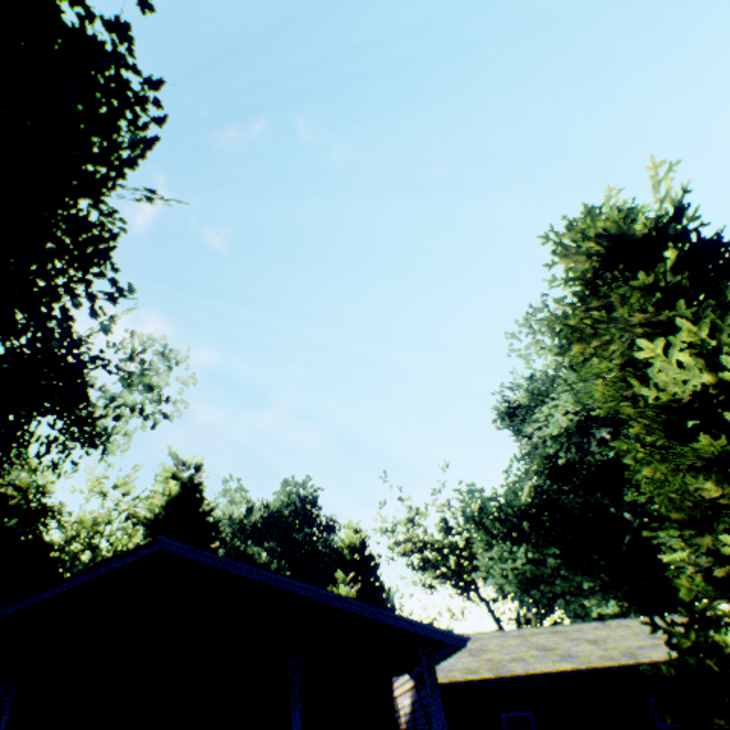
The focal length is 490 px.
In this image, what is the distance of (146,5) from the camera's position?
50.5 feet

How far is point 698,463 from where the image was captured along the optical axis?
8.66 meters

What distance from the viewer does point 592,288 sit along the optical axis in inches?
463

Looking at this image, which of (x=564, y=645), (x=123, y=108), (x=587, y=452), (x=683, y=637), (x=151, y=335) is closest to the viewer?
(x=683, y=637)

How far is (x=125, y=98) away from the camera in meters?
13.6

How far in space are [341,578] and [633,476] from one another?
36.9 m

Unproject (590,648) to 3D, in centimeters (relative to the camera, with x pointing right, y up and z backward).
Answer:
(796, -1021, -1746)

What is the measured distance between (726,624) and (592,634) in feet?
43.1

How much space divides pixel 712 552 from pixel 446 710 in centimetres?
1075

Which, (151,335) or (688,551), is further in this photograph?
(151,335)

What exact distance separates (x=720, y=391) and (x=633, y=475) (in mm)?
2021

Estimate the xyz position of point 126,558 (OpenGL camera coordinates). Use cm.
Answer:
(-460, -375, -879)

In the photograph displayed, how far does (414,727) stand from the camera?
17.4 m

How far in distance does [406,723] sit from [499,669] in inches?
237

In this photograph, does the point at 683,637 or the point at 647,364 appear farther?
the point at 647,364

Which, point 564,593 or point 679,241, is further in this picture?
point 564,593

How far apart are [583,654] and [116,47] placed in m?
24.6

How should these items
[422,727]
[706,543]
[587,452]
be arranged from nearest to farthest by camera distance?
[706,543] → [422,727] → [587,452]

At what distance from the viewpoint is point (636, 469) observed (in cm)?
983

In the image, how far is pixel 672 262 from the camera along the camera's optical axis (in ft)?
33.6

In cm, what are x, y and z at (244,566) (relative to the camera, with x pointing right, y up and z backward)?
(-234, -388, -892)

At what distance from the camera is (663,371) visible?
360 inches

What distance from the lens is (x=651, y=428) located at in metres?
9.48
